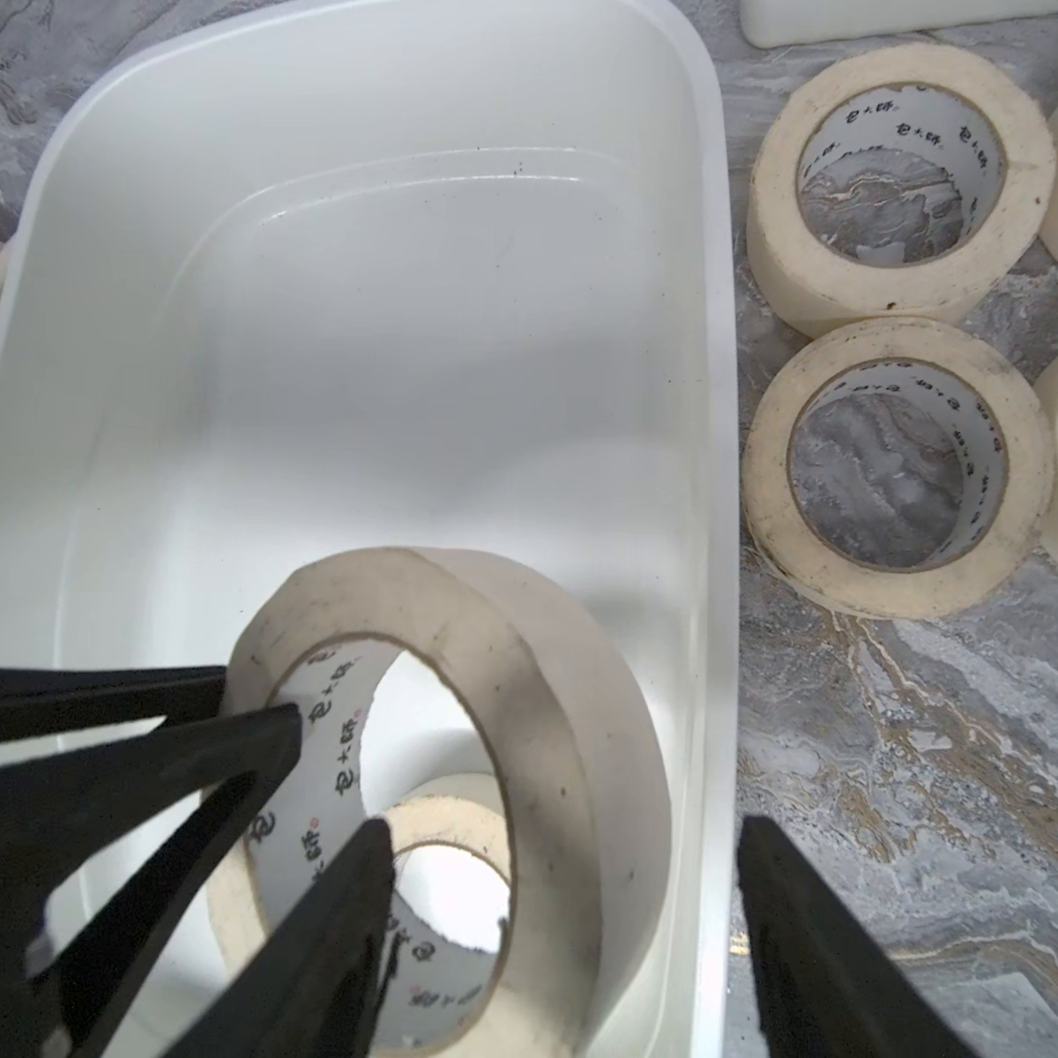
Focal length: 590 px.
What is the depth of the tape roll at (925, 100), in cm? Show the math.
Real span ≈ 12.0 cm
Edge pixels: (885, 49), (912, 316)
Span in pixels = √((912 − 885)² + (316 − 49)²) = 268 px
Depth = focal length × real span / span in pixels = 590 × 12.0 / 268 = 26.4 cm
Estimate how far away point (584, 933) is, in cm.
11.0
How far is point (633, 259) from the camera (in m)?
0.31
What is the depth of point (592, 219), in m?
0.32
